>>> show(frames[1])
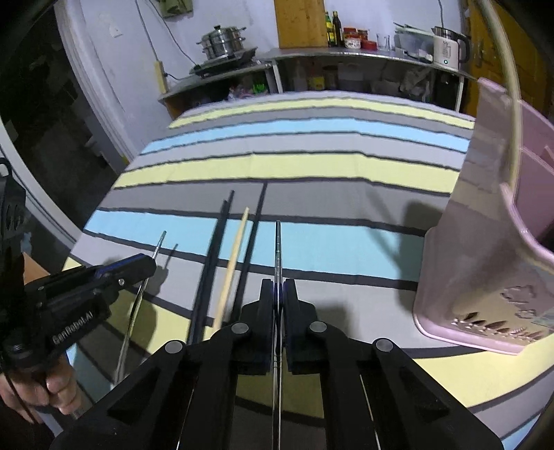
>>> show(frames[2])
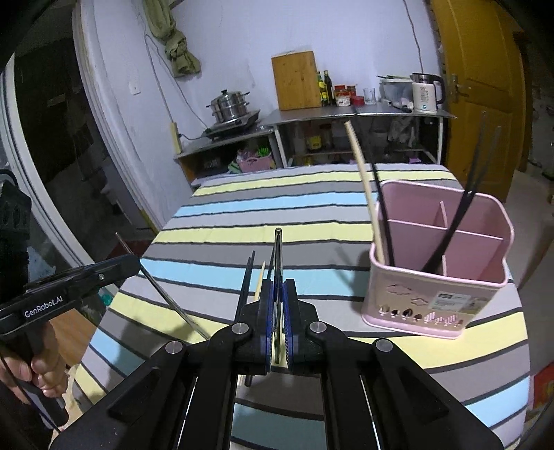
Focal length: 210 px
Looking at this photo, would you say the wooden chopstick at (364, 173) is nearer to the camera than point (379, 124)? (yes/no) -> yes
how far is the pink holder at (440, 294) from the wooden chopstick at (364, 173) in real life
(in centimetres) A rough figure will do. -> 13 cm
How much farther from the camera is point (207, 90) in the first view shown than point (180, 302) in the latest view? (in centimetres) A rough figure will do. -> 77 cm
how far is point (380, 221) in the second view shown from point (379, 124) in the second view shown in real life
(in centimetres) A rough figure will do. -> 148 cm
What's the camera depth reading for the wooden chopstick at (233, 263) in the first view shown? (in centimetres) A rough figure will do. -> 18 cm
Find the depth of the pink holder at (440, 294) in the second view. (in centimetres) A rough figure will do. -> 14 cm
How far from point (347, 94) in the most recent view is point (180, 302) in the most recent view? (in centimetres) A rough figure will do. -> 151 cm
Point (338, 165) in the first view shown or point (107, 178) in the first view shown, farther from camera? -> point (107, 178) in the first view shown
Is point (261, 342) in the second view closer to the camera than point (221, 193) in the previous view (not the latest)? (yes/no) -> yes
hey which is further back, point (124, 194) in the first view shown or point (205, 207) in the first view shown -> point (124, 194) in the first view shown
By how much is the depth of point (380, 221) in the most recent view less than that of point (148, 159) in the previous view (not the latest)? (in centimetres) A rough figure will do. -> 17 cm
